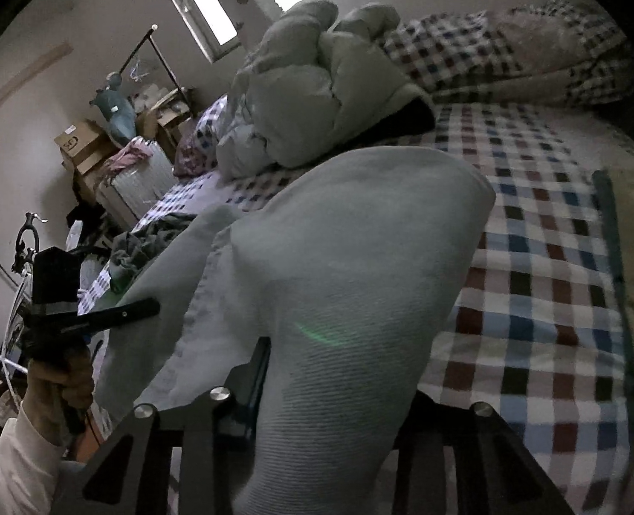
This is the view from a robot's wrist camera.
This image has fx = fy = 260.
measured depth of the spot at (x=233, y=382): 8 cm.
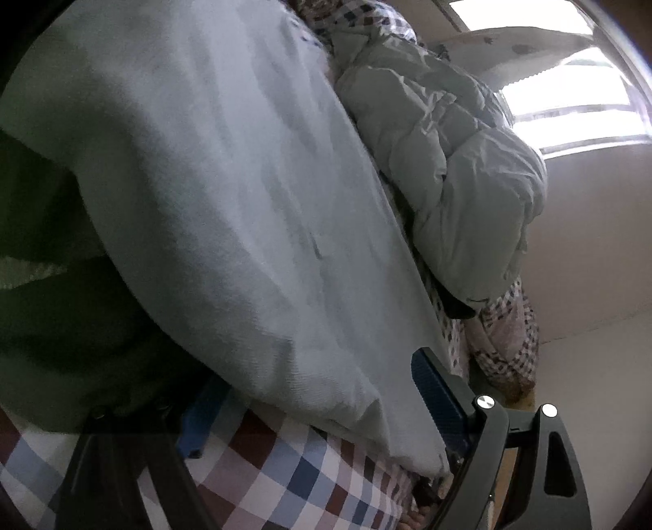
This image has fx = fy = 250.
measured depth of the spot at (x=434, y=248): 36 cm.
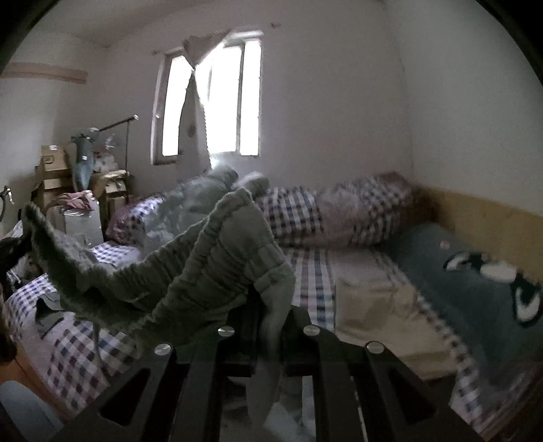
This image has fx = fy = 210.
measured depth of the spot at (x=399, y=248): 88 cm.
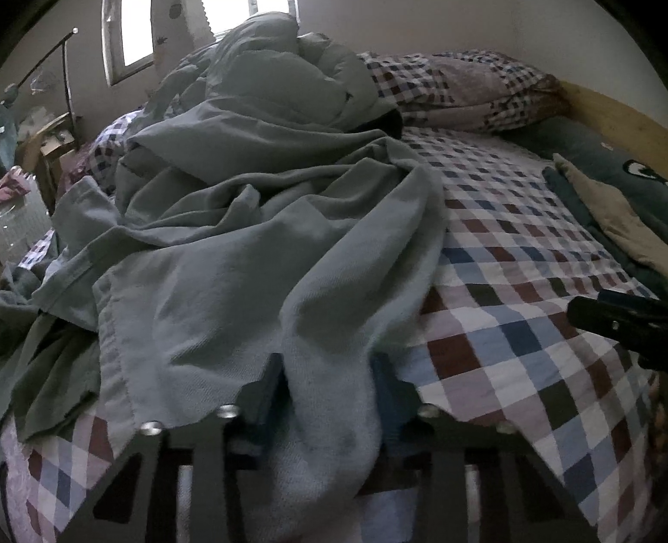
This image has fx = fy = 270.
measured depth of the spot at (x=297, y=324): 12 cm.
